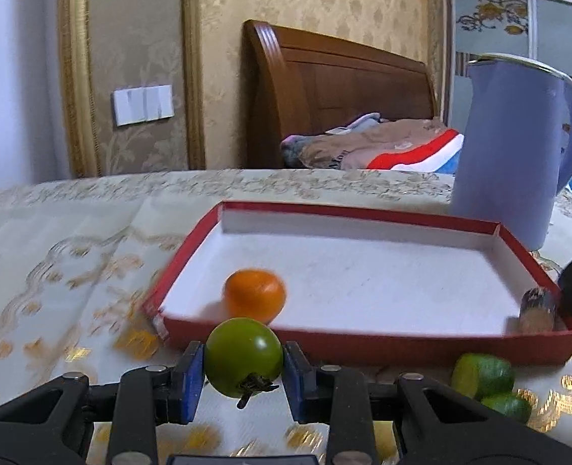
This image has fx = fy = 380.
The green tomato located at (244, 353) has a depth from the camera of 0.133 m.
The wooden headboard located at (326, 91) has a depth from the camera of 1.415 m.
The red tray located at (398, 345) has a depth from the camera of 0.219 m.
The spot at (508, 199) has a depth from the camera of 0.402 m.
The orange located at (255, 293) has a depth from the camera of 0.253 m.
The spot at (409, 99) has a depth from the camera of 2.087 m.
